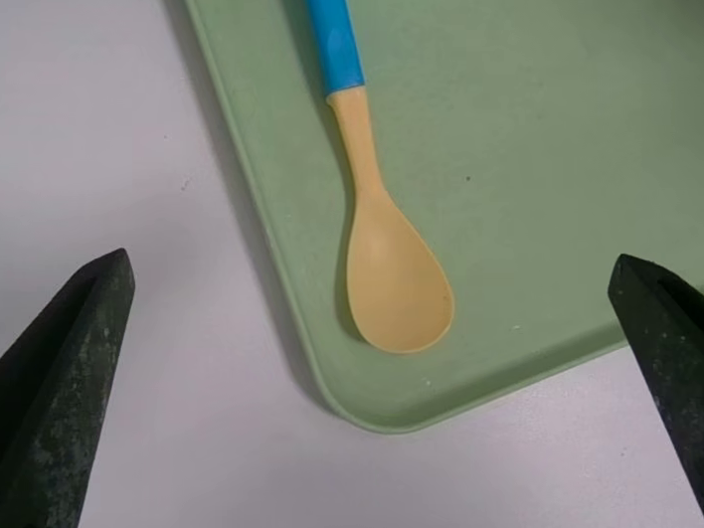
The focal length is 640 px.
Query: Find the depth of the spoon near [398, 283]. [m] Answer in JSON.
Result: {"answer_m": 0.253}
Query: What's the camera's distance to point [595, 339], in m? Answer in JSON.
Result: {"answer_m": 0.279}
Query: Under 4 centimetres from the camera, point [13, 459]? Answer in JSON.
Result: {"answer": false}
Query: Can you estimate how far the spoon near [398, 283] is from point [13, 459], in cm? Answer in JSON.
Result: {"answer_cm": 19.0}
